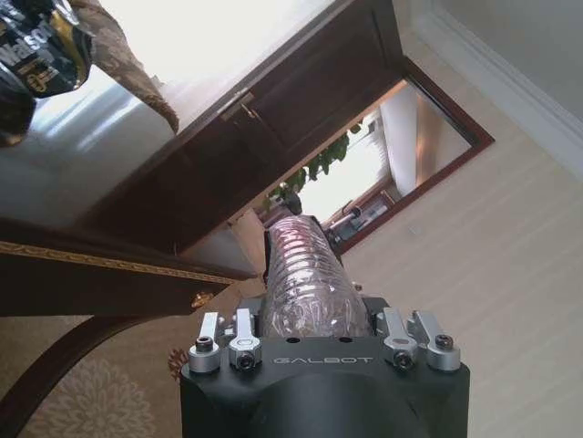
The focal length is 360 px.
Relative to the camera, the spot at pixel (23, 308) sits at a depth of 376 mm.
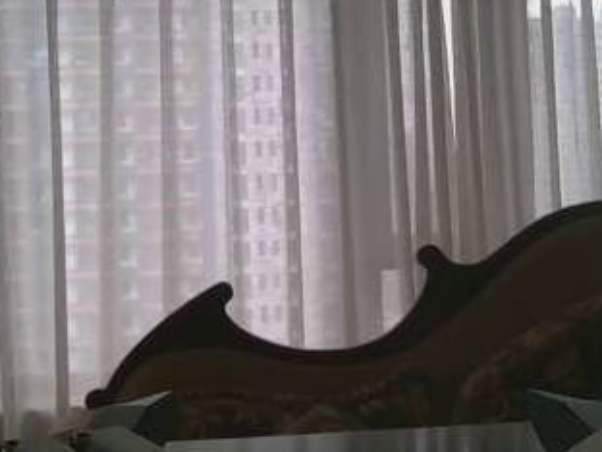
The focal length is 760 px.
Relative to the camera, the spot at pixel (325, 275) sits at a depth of 2539 mm.
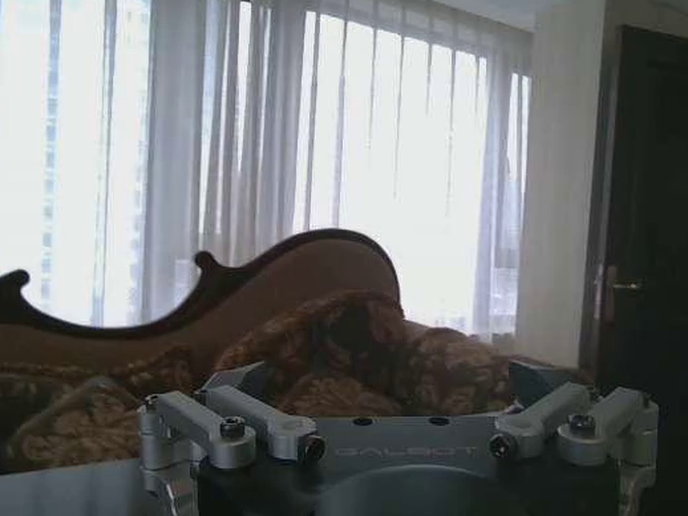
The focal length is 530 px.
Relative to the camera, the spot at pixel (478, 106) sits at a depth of 3028 mm.
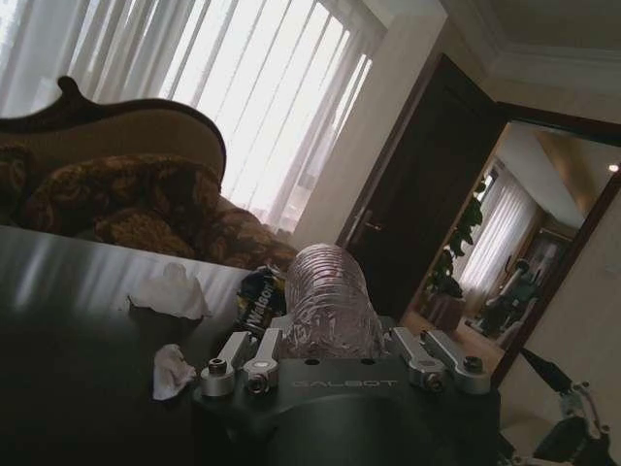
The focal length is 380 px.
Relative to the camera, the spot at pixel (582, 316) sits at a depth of 1963 mm.
